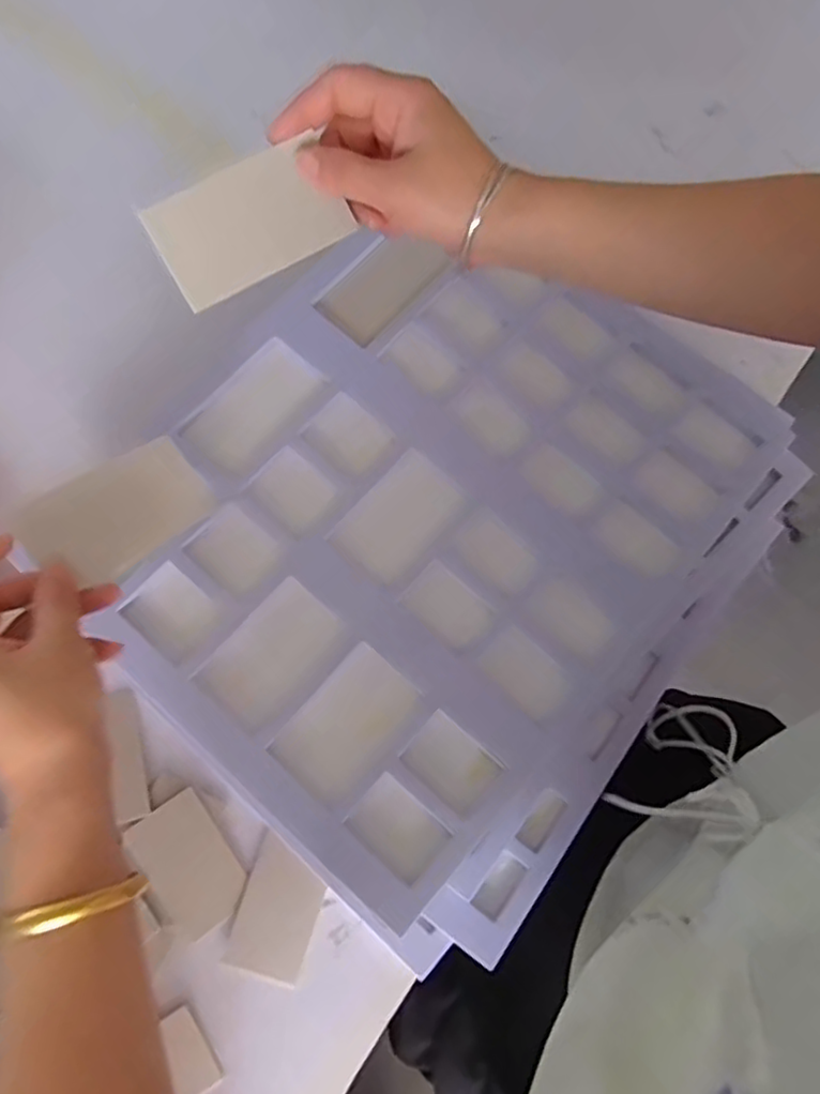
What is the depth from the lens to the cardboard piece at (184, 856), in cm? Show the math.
Edge pixels: (150, 813), (219, 926)
Physical size across the view: about 9.2 cm
Size in the image = sqrt((219 - 150)^2 + (926 - 813)^2) = 132 px
Focal length: about 670 px
Depth = focal length * physical size / size in the image = 670 * 9.2 / 132 = 46.7 cm
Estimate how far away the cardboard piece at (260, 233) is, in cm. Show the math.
Edge pixels: (142, 225), (320, 133)
Physical size across the view: about 10.4 cm
Size in the image = sqrt((320 - 142)^2 + (225 - 133)^2) = 200 px
Depth = focal length * physical size / size in the image = 670 * 10.4 / 200 = 34.8 cm
